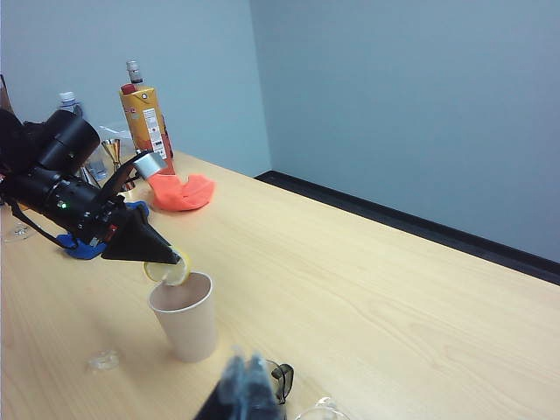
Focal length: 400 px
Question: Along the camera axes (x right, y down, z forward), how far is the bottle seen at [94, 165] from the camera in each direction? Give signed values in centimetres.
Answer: (-49.9, -11.2, 104.4)

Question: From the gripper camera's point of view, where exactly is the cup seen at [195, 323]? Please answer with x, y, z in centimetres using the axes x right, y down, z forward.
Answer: (-10.5, 13.5, 46.8)

